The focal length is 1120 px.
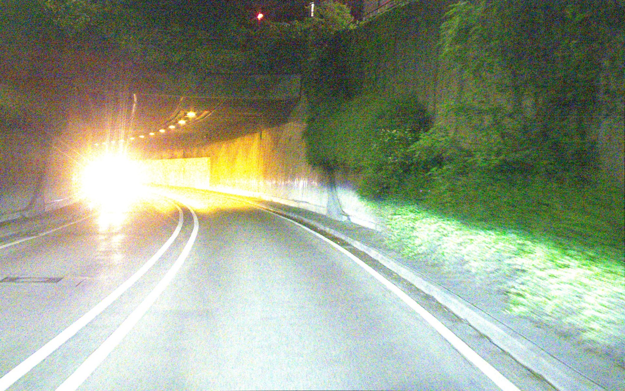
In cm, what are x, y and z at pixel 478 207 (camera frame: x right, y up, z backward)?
(215, -20, -1425)

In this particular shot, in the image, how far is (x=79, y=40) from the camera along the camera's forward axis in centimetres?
4188

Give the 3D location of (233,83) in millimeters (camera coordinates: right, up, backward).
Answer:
(-3465, 4839, -50194)

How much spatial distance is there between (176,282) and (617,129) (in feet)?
20.3

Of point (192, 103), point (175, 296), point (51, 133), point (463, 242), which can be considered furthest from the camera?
point (192, 103)

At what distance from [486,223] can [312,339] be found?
14.0 ft

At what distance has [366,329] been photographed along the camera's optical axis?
11041 mm

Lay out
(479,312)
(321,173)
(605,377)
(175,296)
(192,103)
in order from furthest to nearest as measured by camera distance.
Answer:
(192,103) → (321,173) → (175,296) → (479,312) → (605,377)

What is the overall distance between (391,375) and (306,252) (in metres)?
13.5

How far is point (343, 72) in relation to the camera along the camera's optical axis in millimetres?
38756

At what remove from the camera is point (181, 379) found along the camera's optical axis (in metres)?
8.13

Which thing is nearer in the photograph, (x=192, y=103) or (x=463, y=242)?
(x=463, y=242)

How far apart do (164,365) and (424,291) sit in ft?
22.3

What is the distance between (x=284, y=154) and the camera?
56.5m

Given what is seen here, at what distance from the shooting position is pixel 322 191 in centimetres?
4200

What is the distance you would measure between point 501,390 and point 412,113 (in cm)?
1828

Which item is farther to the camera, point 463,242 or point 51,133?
point 51,133

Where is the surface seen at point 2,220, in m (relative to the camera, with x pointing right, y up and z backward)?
(-7.59, -0.71, -27.48)

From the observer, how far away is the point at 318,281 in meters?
16.1

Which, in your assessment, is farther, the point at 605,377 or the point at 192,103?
the point at 192,103

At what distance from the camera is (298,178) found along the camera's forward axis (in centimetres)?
5046

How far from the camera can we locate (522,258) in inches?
479

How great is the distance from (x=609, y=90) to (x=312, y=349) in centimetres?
584
